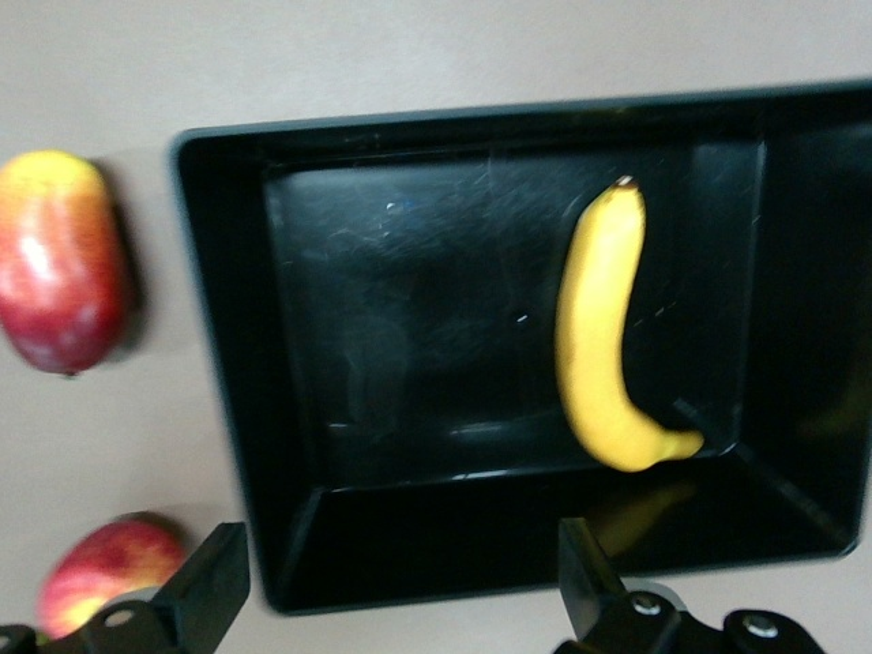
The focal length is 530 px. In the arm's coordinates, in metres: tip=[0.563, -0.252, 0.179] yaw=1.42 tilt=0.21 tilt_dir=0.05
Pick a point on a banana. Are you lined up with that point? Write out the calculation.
Banana: pixel (621, 436)
Where the gripper would land: (411, 347)
Error right in the picture ≈ 0.129 m
Error up in the picture ≈ -0.051 m
Picture right, in the arm's axes = (cos(yaw), sin(yaw)) = (cos(1.42), sin(1.42)) = (0.150, 0.989)
Picture up, in the arm's axes = (-sin(yaw), cos(yaw)) = (-0.989, 0.150)
Move = error right × picture right + error up × picture up = 0.129 × (0.150, 0.989) + (-0.051) × (-0.989, 0.150) = (0.070, 0.120) m
New position = tip + move = (0.563, -0.252) + (0.070, 0.120) = (0.633, -0.132) m
Distance to move = √(0.070² + 0.120²) = 0.139 m
Lined up (within 0.02 m)? 0.139 ≥ 0.02, so no
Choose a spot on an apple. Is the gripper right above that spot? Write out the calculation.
Apple: pixel (131, 555)
Where the gripper would land: (411, 347)
Error right in the picture ≈ -0.178 m
Error up in the picture ≈ -0.117 m
Picture right, in the arm's axes = (cos(yaw), sin(yaw)) = (cos(1.42), sin(1.42)) = (0.150, 0.989)
Picture up, in the arm's axes = (-sin(yaw), cos(yaw)) = (-0.989, 0.150)
Move = error right × picture right + error up × picture up = -0.178 × (0.150, 0.989) + (-0.117) × (-0.989, 0.150) = (0.089, -0.194) m
New position = tip + move = (0.563, -0.252) + (0.089, -0.194) = (0.652, -0.446) m
Distance to move = √(0.089² + (-0.194)²) = 0.213 m
Lined up (within 0.02 m)? 0.213 ≥ 0.02, so no
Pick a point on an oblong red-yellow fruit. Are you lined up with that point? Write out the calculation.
Oblong red-yellow fruit: pixel (64, 273)
Where the gripper would land: (411, 347)
Error right in the picture ≈ -0.175 m
Error up in the picture ≈ 0.062 m
Picture right, in the arm's axes = (cos(yaw), sin(yaw)) = (cos(1.42), sin(1.42)) = (0.150, 0.989)
Picture up, in the arm's axes = (-sin(yaw), cos(yaw)) = (-0.989, 0.150)
Move = error right × picture right + error up × picture up = -0.175 × (0.150, 0.989) + 0.062 × (-0.989, 0.150) = (-0.088, -0.164) m
New position = tip + move = (0.563, -0.252) + (-0.088, -0.164) = (0.475, -0.416) m
Distance to move = √((-0.088)² + (-0.164)²) = 0.186 m
Lined up (within 0.02 m)? 0.186 ≥ 0.02, so no
